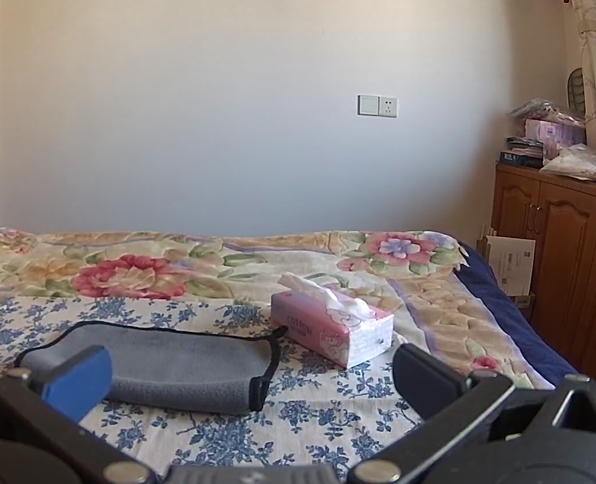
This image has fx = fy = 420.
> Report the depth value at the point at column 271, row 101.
1.71 m
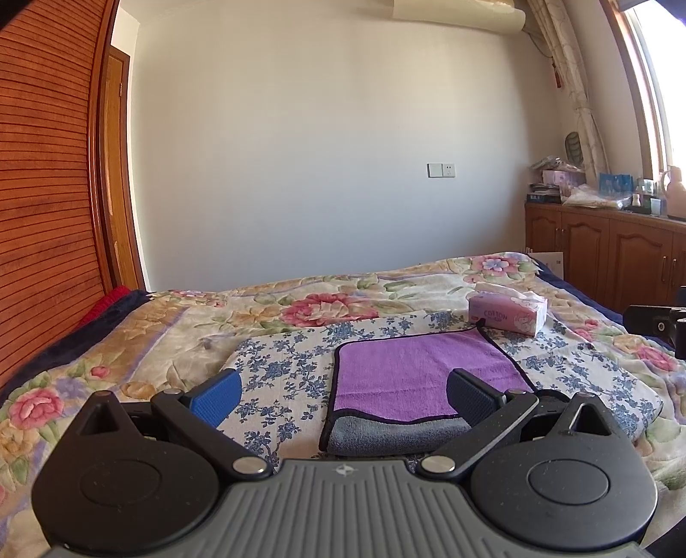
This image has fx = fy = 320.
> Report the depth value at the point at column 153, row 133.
1.53 m
